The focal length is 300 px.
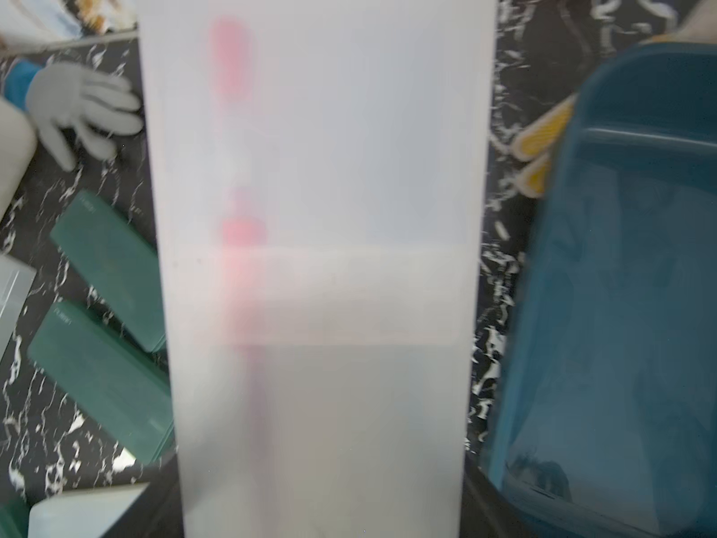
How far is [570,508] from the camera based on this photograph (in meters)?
0.25

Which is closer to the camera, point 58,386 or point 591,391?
point 591,391

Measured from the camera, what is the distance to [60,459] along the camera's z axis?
301 mm

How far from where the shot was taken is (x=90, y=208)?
1.023 ft

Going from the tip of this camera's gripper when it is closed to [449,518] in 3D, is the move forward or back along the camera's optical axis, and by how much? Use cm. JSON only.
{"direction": "back", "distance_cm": 3.0}

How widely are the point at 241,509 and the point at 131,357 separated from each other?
1.021 ft

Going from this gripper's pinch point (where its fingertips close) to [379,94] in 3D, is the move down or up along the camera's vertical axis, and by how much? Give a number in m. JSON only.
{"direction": "up", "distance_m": 0.086}

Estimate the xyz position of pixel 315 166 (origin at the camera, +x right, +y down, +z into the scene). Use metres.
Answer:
(-0.010, -0.021, 0.064)

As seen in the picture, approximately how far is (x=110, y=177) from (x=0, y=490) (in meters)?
0.37

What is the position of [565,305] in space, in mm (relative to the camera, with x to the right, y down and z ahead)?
(170, 29, 273)

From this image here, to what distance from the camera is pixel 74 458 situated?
0.986 ft

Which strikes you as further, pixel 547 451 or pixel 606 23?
pixel 606 23

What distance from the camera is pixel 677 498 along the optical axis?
0.25 m

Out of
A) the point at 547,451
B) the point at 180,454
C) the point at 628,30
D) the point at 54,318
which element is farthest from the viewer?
the point at 628,30

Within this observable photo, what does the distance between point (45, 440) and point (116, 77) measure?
1.343 feet

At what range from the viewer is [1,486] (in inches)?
11.84

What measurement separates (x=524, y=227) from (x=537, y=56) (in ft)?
0.55

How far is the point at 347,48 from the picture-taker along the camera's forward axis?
64 mm

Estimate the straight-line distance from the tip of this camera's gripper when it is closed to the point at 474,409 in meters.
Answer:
0.22

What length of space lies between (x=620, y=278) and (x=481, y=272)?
10.2cm

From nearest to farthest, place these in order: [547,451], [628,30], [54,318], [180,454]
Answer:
[180,454]
[547,451]
[54,318]
[628,30]

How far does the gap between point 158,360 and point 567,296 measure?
40.0cm

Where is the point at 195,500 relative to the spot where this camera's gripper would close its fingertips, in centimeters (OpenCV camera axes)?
(-2.3, -0.7, -3.6)

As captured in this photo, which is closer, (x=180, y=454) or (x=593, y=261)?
(x=180, y=454)

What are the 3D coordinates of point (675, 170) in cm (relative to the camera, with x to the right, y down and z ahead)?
(26.1, -7.7, 28.5)

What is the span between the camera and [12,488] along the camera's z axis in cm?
30.0

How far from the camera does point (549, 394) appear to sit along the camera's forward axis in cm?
26.3
